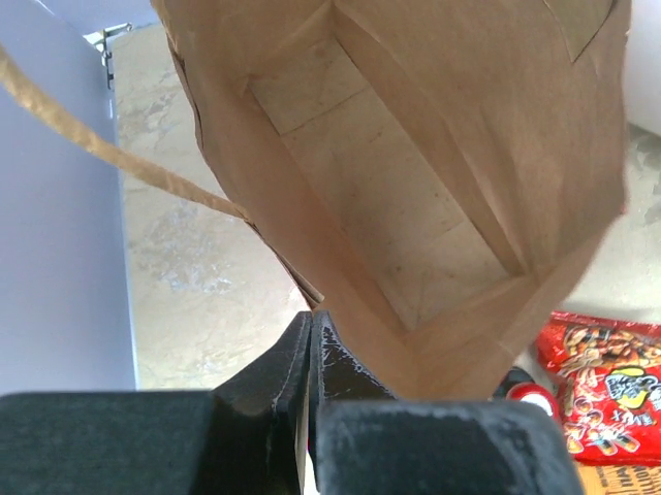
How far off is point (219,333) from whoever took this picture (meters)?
0.427m.

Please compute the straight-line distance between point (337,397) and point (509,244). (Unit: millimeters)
351mm.

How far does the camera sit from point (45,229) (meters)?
0.400m.

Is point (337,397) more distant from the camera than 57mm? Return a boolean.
False

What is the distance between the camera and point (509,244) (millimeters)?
349mm.

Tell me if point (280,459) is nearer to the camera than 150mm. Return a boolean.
True

